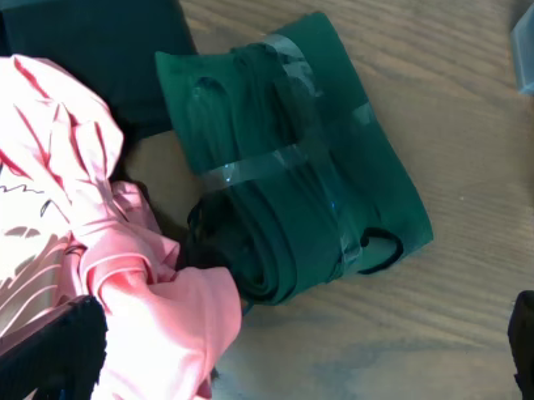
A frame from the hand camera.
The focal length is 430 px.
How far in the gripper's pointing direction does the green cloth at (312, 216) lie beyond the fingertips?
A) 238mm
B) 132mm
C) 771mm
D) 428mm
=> B
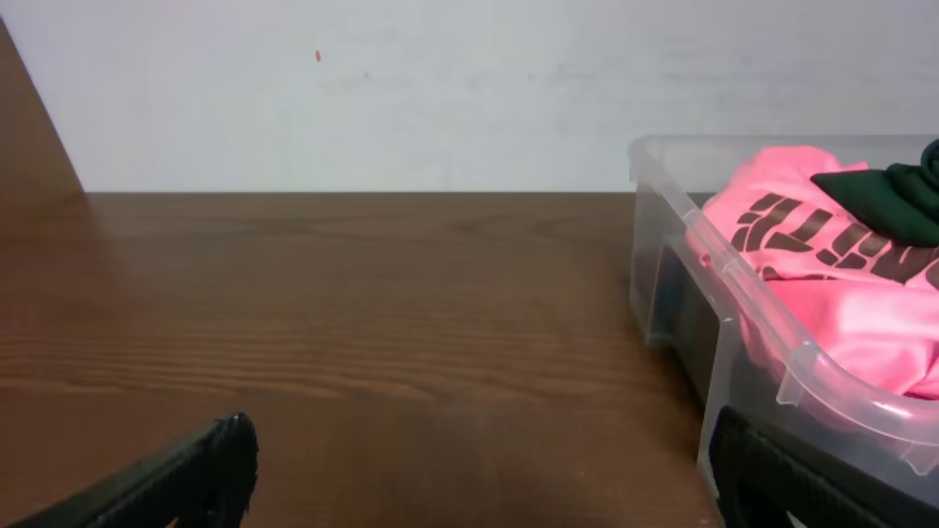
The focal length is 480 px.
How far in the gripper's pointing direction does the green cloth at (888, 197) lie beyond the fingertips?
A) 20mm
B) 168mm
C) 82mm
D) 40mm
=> B
